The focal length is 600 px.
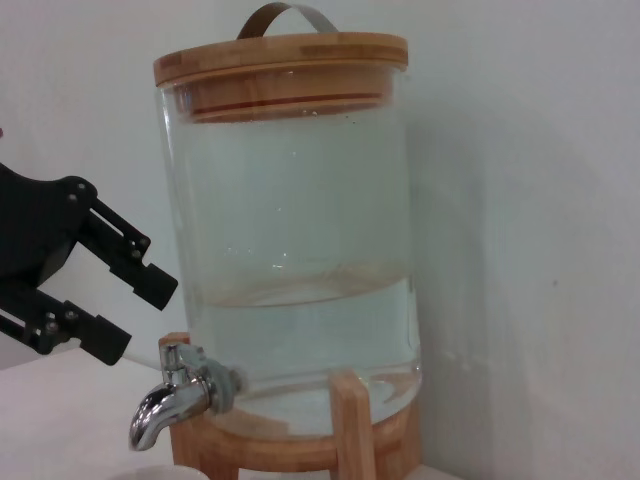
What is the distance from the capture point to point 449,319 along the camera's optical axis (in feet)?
1.54

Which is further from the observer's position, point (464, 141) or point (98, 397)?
point (98, 397)

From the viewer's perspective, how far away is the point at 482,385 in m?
0.46

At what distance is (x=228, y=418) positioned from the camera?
0.36 m

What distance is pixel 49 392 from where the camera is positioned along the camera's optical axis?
74.3 centimetres

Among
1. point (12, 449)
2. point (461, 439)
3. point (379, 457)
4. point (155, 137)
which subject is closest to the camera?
point (379, 457)

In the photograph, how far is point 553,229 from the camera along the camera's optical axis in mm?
399

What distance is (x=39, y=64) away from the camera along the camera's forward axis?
85.9 centimetres

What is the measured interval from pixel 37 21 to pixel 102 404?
52.9 centimetres

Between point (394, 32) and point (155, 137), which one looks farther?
point (155, 137)

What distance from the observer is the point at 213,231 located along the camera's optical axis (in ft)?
1.12

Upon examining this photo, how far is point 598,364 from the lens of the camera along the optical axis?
396 mm

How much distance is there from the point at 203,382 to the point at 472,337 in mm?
212

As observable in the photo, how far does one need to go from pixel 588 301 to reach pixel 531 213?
0.220 ft

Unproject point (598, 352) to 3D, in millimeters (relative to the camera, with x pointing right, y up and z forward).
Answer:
(175, -71, 395)

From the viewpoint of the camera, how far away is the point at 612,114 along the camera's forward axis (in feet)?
1.19

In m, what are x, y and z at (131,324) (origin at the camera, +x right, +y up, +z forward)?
(-0.265, -0.111, 0.825)

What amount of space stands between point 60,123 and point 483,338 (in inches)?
26.47

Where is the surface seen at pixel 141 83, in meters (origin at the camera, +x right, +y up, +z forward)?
(-0.211, 0.182, 0.694)

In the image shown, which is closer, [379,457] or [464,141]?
[379,457]

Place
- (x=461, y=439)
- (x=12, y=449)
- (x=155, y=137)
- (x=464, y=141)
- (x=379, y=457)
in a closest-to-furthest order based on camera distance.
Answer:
(x=379, y=457) < (x=464, y=141) < (x=461, y=439) < (x=12, y=449) < (x=155, y=137)

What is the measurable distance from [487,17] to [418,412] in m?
0.31

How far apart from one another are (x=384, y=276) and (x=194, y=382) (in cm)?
12.5
